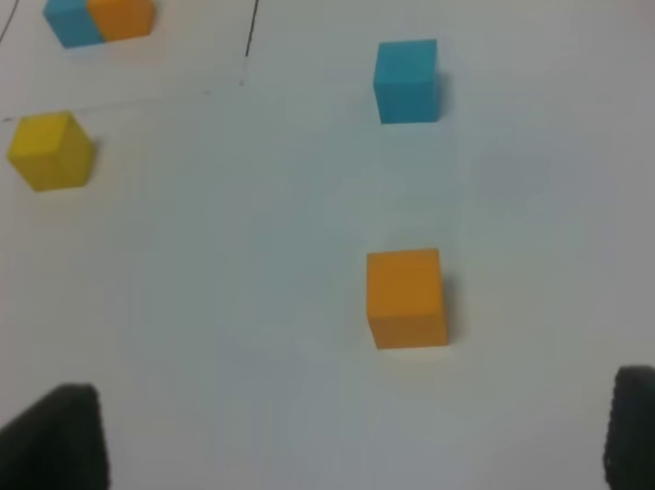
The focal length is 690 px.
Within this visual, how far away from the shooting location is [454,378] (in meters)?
0.37

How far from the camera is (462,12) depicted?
547mm

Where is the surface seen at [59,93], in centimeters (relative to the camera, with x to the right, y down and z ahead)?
(-22.5, -12.7, 58.2)

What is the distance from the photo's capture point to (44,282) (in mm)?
459

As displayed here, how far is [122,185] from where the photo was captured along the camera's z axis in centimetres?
50.1

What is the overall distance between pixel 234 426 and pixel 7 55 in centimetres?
44.3

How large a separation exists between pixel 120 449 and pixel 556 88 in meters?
0.36

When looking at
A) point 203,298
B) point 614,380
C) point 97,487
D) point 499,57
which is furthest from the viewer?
point 499,57

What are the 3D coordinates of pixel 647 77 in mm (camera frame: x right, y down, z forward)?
(214, -112, 469)

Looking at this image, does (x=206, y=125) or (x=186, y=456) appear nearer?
(x=186, y=456)

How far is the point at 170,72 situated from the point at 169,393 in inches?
11.42

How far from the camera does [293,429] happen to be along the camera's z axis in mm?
366

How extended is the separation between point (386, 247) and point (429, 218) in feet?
0.11

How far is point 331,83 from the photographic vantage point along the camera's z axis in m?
0.53

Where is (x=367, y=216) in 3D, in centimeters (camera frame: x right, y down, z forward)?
(2.5, -1.8, 44.3)

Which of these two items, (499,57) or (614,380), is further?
(499,57)

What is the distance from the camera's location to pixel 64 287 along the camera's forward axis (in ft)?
1.49

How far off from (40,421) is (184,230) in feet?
1.21

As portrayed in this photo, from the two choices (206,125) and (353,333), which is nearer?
(353,333)

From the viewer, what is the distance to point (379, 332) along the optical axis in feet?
1.22

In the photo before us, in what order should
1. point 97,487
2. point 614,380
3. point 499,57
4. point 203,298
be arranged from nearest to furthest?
1. point 97,487
2. point 614,380
3. point 203,298
4. point 499,57

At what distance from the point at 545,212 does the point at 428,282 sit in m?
0.10

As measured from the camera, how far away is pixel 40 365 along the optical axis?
42.0cm
